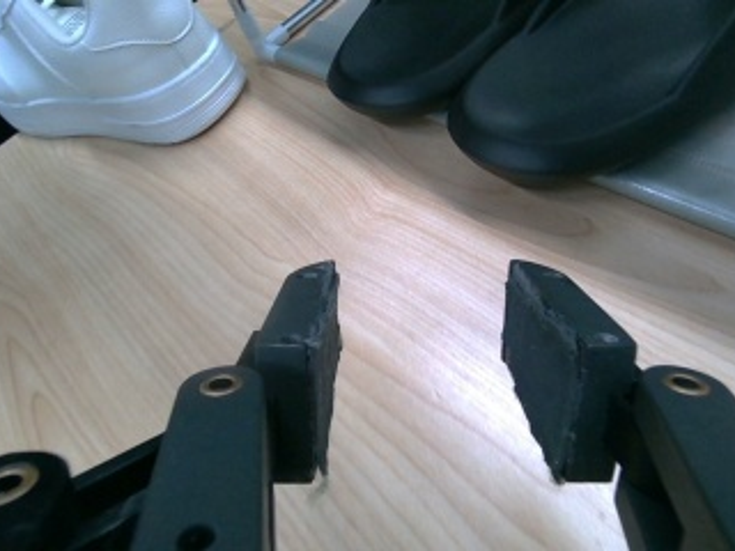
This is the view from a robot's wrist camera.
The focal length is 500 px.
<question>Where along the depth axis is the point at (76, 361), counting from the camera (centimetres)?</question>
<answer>Estimated at 25.2 cm.</answer>
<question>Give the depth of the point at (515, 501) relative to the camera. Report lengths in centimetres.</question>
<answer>It's about 15.9 cm away.</answer>
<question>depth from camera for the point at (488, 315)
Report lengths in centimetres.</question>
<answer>Roughly 19.7 cm from the viewpoint.</answer>
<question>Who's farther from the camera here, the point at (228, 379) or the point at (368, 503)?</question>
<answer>Probably the point at (368, 503).</answer>
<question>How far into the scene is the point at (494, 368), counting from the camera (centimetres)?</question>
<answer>I'd estimate 18.5 cm.</answer>
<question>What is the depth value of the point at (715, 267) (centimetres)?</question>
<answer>It's about 18.0 cm away.</answer>
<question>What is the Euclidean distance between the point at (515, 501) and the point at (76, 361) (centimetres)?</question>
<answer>approx 21.7 cm</answer>
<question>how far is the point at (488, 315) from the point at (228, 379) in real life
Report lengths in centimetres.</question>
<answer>Roughly 14.2 cm.</answer>
